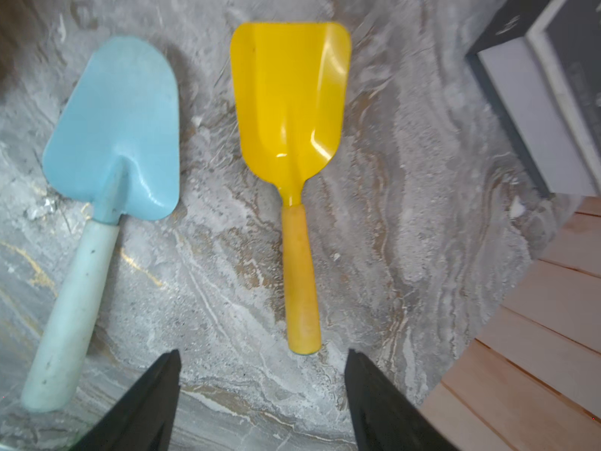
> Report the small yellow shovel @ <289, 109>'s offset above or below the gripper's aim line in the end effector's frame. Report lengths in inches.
up: 3.0
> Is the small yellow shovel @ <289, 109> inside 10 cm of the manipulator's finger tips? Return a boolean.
False
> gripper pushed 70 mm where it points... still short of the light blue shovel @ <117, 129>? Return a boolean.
True
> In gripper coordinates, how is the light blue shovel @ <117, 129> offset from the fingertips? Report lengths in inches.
left: 3.4 / up: 2.7 / forward: 3.6
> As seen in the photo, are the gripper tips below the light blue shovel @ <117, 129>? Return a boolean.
True
